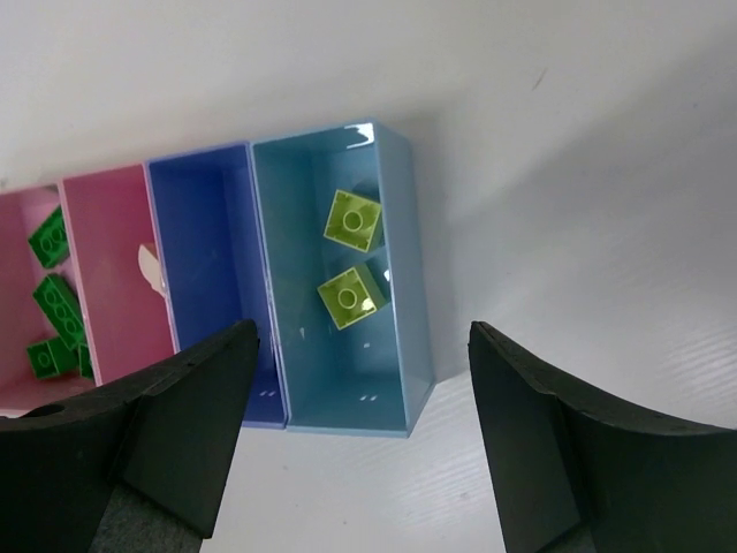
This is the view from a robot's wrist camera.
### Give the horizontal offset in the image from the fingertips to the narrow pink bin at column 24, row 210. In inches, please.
left: 12.4

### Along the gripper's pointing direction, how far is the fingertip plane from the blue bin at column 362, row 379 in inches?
2.6

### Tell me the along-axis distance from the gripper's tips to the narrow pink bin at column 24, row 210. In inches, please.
8.6

